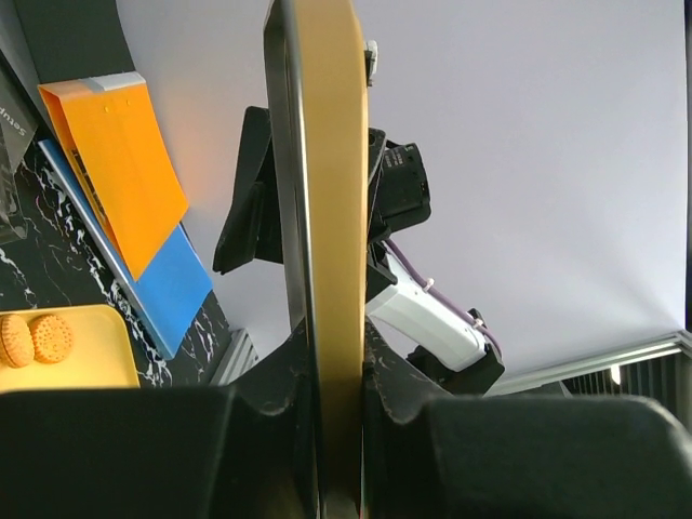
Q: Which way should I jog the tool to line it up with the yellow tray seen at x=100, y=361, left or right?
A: The yellow tray seen at x=100, y=361? left.
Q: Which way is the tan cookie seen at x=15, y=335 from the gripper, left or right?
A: Left!
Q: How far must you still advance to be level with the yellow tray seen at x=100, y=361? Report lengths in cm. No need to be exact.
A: It's 14 centimeters.
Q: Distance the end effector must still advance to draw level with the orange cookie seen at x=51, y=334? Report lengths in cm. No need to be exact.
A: That'd be 13 centimeters.
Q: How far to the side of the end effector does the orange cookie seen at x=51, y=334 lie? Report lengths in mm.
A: 292 millimeters left, roughly.
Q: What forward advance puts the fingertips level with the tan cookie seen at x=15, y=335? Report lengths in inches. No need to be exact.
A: About 4 inches, forward only.
